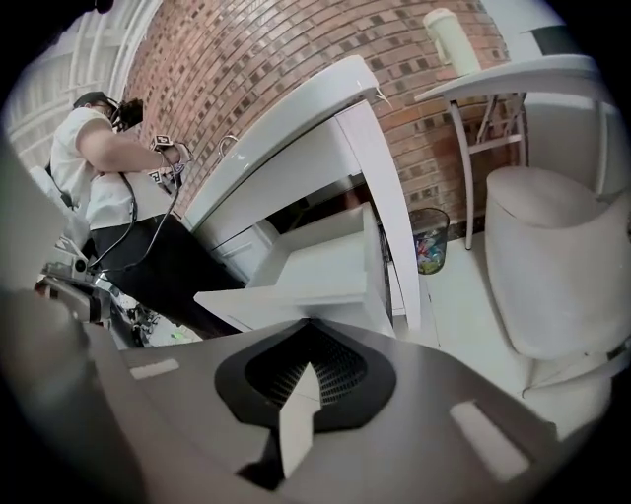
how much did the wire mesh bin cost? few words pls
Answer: Can't tell from the photo
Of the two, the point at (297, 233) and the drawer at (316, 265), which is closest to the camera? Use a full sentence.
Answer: In the depth comparison of the point at (297, 233) and the drawer at (316, 265), the closer one is the drawer at (316, 265).
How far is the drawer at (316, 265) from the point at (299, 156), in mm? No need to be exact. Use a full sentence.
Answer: The 3D distance between the drawer at (316, 265) and the point at (299, 156) comes to 216 millimetres.
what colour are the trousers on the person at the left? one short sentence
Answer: The trousers are black.
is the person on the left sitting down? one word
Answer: No
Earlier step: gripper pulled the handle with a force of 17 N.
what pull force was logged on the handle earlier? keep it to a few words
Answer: 17 N
